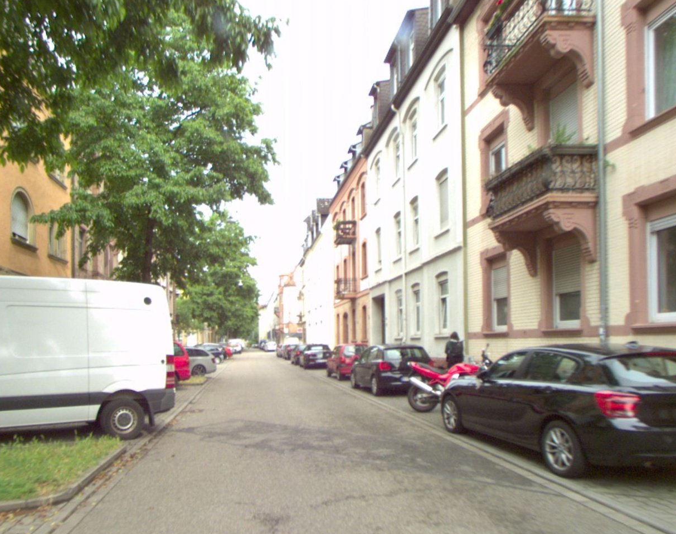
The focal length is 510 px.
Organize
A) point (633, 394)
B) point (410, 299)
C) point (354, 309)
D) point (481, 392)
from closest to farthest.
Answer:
1. point (633, 394)
2. point (481, 392)
3. point (410, 299)
4. point (354, 309)

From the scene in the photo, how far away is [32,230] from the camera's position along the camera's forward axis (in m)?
18.8

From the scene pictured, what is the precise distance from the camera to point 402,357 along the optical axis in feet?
48.5

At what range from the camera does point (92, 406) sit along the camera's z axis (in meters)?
7.28

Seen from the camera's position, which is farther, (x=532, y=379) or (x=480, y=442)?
(x=480, y=442)

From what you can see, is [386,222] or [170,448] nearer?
[170,448]

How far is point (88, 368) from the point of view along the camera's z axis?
24.1 feet

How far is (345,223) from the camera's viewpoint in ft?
105

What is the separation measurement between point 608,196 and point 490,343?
5430 millimetres

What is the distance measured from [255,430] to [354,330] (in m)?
23.5

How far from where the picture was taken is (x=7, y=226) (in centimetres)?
1664

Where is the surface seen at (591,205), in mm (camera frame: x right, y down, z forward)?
(4581, -1034, 10360)

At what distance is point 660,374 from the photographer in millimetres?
4968

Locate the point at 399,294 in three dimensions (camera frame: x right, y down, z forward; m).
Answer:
(2.58, 1.31, 23.41)

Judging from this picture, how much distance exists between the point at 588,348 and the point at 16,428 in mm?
10225

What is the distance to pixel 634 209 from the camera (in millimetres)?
9524

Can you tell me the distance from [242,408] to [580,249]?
27.5ft

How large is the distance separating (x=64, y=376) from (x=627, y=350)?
9423mm

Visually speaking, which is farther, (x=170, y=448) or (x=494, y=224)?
(x=494, y=224)

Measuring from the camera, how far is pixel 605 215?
10158mm

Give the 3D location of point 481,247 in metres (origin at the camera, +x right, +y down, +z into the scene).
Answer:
(3.92, -0.43, 15.22)

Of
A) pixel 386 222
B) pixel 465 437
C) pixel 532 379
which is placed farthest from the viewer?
pixel 386 222

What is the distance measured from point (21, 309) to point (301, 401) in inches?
334
